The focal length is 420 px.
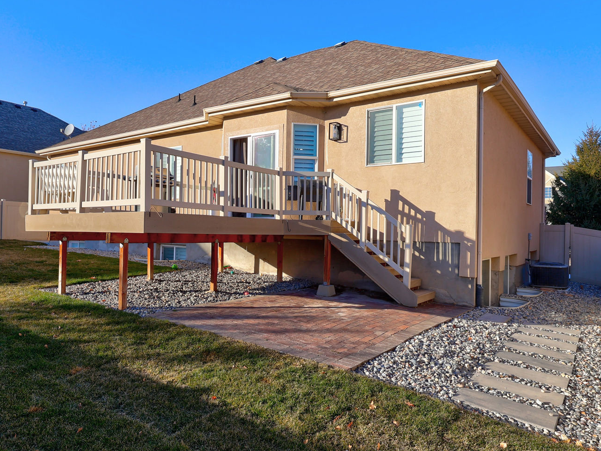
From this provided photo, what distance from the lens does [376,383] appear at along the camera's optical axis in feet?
13.4

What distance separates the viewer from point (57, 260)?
11420 mm

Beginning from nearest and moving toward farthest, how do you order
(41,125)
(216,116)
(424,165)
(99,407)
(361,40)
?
(99,407) → (424,165) → (216,116) → (361,40) → (41,125)

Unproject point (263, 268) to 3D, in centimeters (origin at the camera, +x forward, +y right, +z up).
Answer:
(1081, -102, -113)

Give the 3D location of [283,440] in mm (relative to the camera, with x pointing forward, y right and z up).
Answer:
(3051, -141, -1585)

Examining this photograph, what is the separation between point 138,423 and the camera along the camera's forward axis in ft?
10.4

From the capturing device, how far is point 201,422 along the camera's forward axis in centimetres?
324

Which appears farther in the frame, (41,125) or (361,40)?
(41,125)

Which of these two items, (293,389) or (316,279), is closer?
(293,389)

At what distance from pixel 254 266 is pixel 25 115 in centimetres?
1924

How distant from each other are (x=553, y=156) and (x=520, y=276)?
583 cm

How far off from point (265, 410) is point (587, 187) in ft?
62.7

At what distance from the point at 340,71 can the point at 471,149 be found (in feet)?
13.0

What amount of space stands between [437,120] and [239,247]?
5802 mm

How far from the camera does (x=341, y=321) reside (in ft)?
21.1

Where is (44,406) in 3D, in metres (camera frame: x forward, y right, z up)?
(3.35, -2.19, -1.55)

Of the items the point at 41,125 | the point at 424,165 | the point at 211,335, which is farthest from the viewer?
the point at 41,125

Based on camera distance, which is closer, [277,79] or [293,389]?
[293,389]

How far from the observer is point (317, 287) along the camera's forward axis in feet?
31.0

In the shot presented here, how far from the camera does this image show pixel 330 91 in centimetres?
927

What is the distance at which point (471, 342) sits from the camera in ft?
18.6

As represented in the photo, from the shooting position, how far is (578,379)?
15.2 feet

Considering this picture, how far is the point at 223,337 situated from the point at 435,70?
635 cm
